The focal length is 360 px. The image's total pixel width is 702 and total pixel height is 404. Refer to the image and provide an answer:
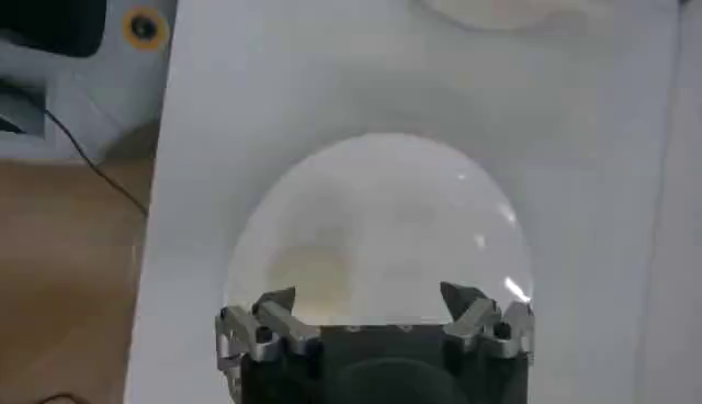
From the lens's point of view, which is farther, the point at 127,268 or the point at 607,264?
the point at 127,268

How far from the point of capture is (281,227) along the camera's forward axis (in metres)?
0.327

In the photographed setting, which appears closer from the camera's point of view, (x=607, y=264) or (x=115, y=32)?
(x=607, y=264)

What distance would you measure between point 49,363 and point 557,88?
1.235m

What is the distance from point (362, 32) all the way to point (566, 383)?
1.460 ft

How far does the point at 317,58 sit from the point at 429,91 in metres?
0.116

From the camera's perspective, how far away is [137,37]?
77.0cm

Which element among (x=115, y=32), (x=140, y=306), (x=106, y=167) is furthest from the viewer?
(x=106, y=167)

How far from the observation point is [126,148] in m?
0.933

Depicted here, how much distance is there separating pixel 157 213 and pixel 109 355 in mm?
879

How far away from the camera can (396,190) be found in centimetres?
35.6

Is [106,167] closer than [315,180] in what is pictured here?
No

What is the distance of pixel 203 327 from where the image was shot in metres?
0.320

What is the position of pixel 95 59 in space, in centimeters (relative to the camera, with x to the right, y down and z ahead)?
(-54.5, -31.3, 75.4)

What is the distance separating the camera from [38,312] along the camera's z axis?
0.900 m

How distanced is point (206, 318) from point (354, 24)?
30.7 centimetres

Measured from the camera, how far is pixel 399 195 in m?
0.357

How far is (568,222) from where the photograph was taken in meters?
0.405

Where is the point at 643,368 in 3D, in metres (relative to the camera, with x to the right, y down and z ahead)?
(0.340, 0.188, 0.425)

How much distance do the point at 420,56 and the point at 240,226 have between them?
24.2 cm

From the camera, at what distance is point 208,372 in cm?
32.3

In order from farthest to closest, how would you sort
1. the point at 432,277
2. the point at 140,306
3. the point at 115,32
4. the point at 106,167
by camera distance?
the point at 106,167
the point at 115,32
the point at 432,277
the point at 140,306

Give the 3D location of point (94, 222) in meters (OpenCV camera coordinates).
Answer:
(-0.673, 0.034, 0.929)
